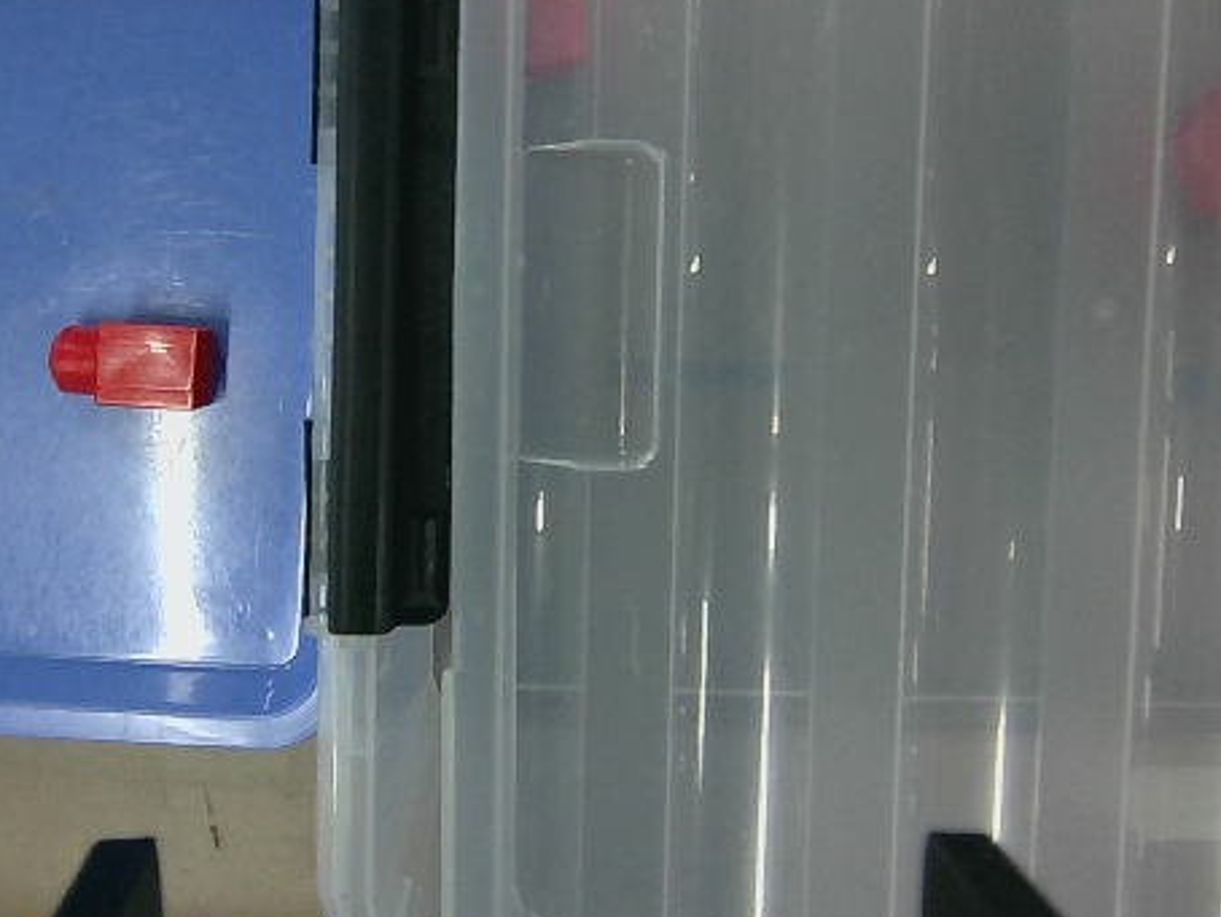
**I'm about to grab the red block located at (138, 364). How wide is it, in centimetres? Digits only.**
3.2

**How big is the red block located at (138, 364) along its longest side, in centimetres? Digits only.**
6.3

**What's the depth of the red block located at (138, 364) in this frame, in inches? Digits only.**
18.3

